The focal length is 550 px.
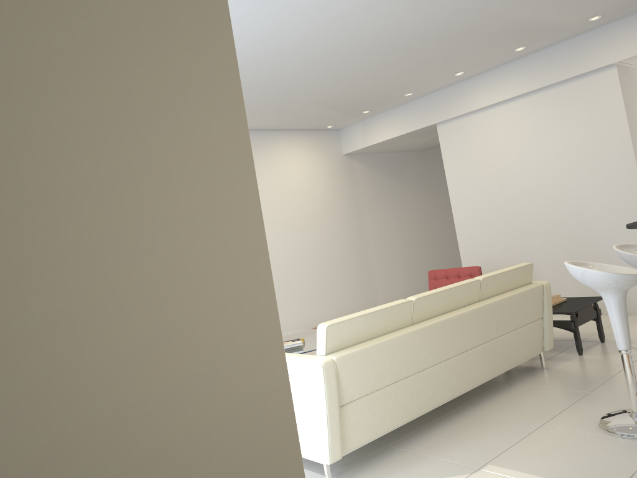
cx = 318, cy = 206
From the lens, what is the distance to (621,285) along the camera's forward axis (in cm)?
319

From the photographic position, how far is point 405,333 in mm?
3505

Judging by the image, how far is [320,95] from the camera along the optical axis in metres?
6.94

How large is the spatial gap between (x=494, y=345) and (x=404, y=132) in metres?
4.65

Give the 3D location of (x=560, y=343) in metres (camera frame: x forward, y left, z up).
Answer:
(5.44, -2.39, -1.36)

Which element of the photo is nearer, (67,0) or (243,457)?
(67,0)

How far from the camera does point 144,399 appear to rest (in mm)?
910

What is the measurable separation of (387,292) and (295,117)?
11.6 feet

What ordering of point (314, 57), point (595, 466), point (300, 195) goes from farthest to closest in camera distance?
point (300, 195)
point (314, 57)
point (595, 466)

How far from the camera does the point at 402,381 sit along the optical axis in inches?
138

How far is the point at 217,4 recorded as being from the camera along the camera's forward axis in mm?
1122

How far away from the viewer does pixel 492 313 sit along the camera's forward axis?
4.14 m

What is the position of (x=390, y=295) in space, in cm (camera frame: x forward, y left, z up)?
(955, -125, -154)

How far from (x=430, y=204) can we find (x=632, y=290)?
15.7 ft

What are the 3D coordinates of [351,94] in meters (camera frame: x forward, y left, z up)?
(7.14, -0.42, 1.45)

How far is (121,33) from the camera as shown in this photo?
0.98 m

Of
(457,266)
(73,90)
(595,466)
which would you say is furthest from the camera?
(457,266)

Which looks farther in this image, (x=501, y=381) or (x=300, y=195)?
(x=300, y=195)

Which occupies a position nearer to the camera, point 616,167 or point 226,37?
point 226,37

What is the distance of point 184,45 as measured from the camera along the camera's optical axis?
41.7 inches

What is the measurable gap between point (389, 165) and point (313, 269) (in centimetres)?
265

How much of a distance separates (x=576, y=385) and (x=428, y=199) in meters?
6.60

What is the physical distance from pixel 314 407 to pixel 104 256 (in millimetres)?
2493
